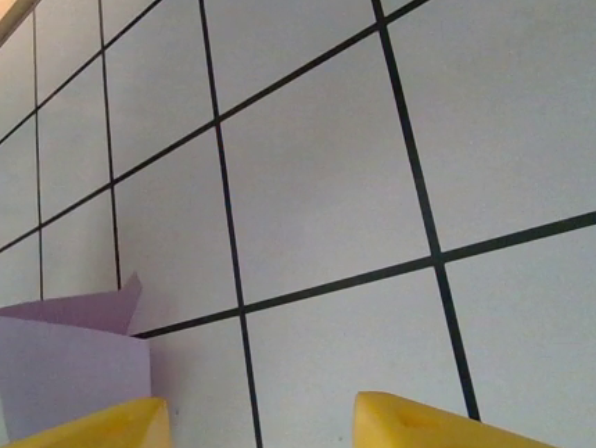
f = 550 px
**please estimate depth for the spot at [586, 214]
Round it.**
0.18 metres

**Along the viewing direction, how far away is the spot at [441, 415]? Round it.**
0.08 metres

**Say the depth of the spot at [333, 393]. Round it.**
0.22 metres

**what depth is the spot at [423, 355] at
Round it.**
0.20 metres

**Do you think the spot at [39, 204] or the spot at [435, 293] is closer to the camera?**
the spot at [435, 293]

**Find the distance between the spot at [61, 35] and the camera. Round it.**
0.41 metres

